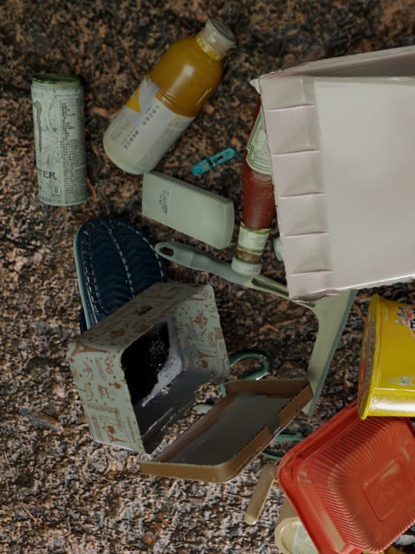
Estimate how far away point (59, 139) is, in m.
0.796
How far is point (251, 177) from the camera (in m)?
0.735
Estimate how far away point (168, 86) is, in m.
0.728
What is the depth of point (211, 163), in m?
0.794
